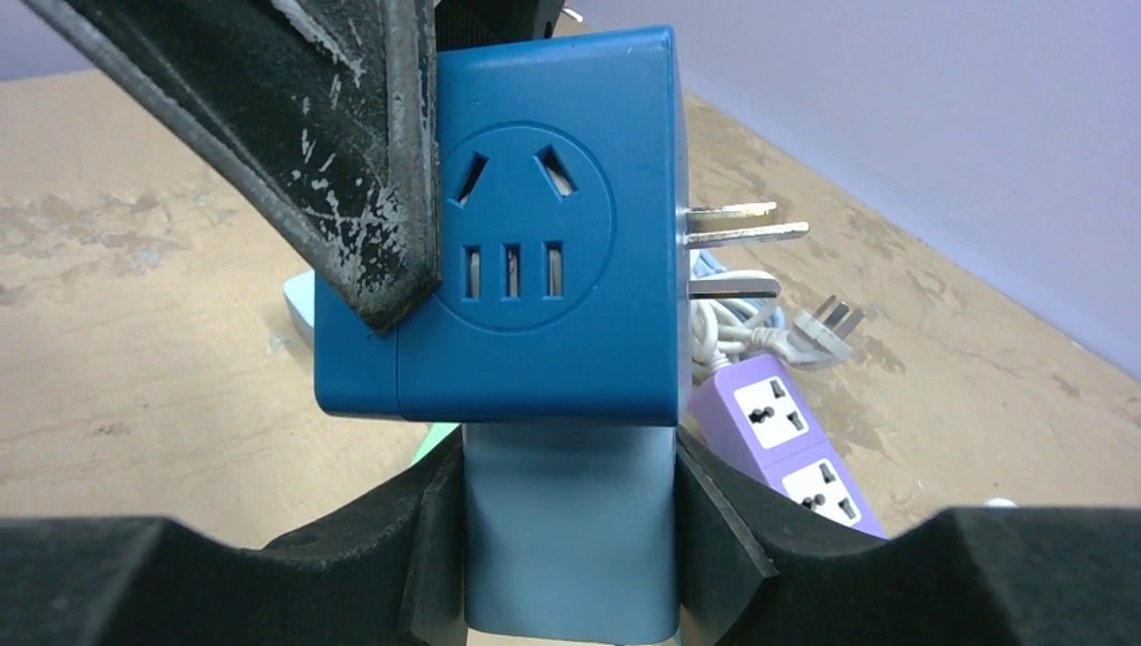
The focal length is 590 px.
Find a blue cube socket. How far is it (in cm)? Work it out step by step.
Pixel: (544, 337)
Endpoints: (502, 46), (502, 420)
Apparent size = 420 - 46 = 374 px
Physical size ~ 5.6 cm
Depth = focal length * physical size / apparent size = 590 * 5.6 / 374 = 8.8 cm
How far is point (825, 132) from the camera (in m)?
0.619
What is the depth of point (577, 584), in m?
0.106
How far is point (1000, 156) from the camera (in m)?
0.520
